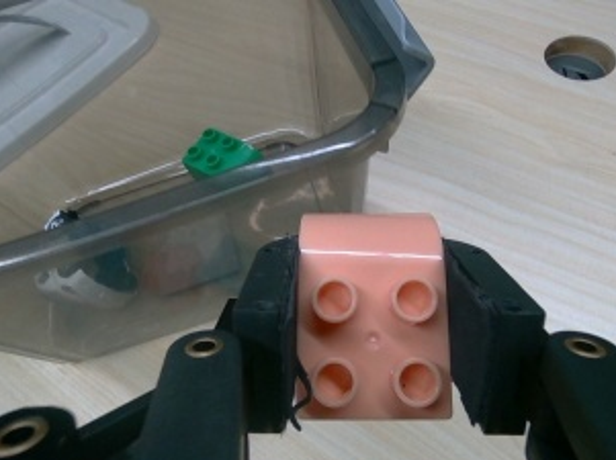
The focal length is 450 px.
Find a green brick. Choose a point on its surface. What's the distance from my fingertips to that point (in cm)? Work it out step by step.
Where the fingertips would meet: pixel (365, 279), depth ≈ 11.2 cm
Green brick: pixel (217, 154), depth ≈ 28.9 cm
Forward = object depth − fingertip depth = 28.9 − 11.2 = 17.7 cm
Right of the fingertips ≈ -8.2 cm
Down from the fingertips ≈ -6.8 cm
Total distance = √(forward² + right² + down²) = √(17.7² + (-8.2)² + (-6.8)²) = 20.7 cm
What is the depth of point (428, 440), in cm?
21.6
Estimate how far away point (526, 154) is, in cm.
29.2
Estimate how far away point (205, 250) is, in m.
0.189
